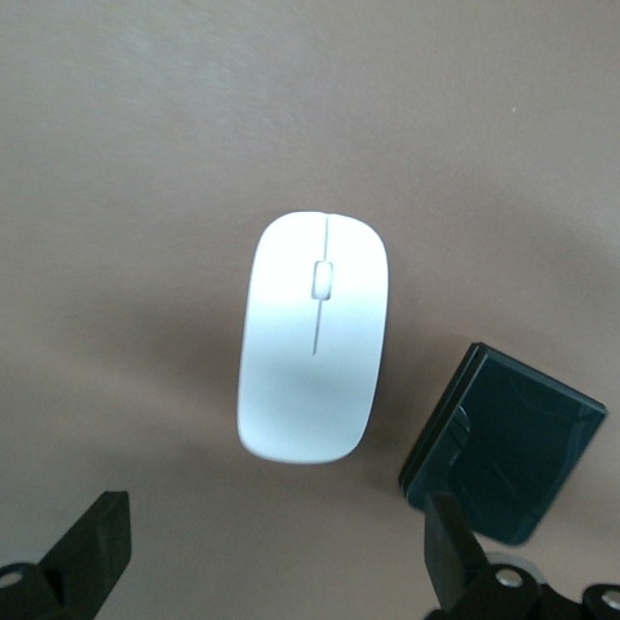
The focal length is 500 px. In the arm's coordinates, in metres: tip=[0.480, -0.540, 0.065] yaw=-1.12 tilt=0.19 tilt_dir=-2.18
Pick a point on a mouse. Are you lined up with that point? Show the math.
Mouse: at (315, 336)
Spot straight below the gripper: (274, 427)
Offset right in the picture ~ 0.019 m
Offset up in the picture ~ 0.041 m
Picture right, in the arm's axes = (cos(yaw), sin(yaw)) = (cos(-1.12), sin(-1.12)) = (0.436, -0.900)
Picture up, in the arm's axes = (-sin(yaw), cos(yaw)) = (0.900, 0.436)
Move = offset right * picture right + offset up * picture up = 0.019 * (0.436, -0.900) + 0.041 * (0.900, 0.436) = (0.045, 0.001) m
Goal = tip + move = (0.480, -0.540) + (0.045, 0.001) = (0.525, -0.539) m
Length of the move = sqrt(0.045**2 + 0.001**2) = 0.045 m
Lined up (within 0.02 m)? 0.045 >= 0.02, so no
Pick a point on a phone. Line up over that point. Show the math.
Phone: at (503, 442)
Spot straight below the gripper: (274, 427)
Offset right in the picture ~ 0.108 m
Offset up in the picture ~ -0.019 m
Picture right, in the arm's axes = (cos(yaw), sin(yaw)) = (cos(-1.12), sin(-1.12)) = (0.436, -0.900)
Picture up, in the arm's axes = (-sin(yaw), cos(yaw)) = (0.900, 0.436)
Move = offset right * picture right + offset up * picture up = 0.108 * (0.436, -0.900) + (-0.019) * (0.900, 0.436) = (0.030, -0.105) m
Goal = tip + move = (0.480, -0.540) + (0.030, -0.105) = (0.510, -0.645) m
Length of the move = sqrt(0.030**2 + (-0.105)**2) = 0.109 m
Already lined up (within 0.02 m)? 0.109 >= 0.02, so no
